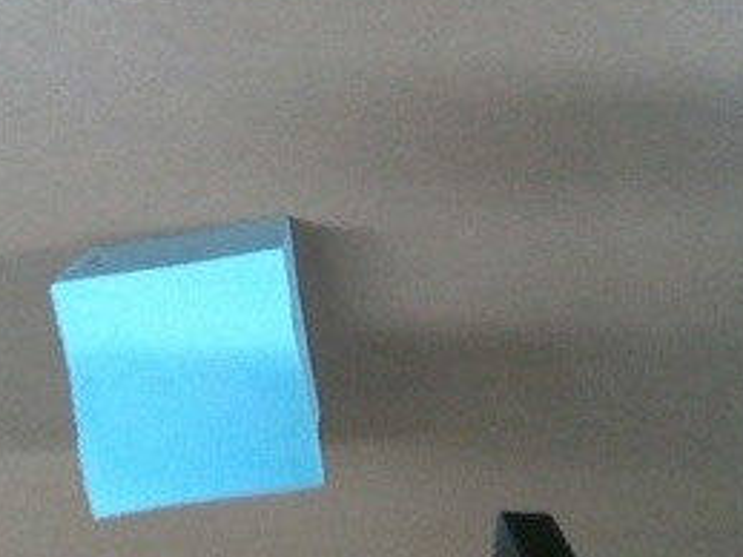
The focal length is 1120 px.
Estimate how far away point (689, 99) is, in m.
0.319
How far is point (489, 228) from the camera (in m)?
0.325
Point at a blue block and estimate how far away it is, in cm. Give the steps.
Location: (182, 331)
Edge pixels: (73, 385), (309, 350)
Span in the image = sqrt((309 - 73)^2 + (385 - 350)^2) = 239 px
Actual span ≈ 5.8 cm
Depth = focal length * actual span / span in the image = 1120 * 5.8 / 239 = 27.2 cm
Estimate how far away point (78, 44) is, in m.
0.326
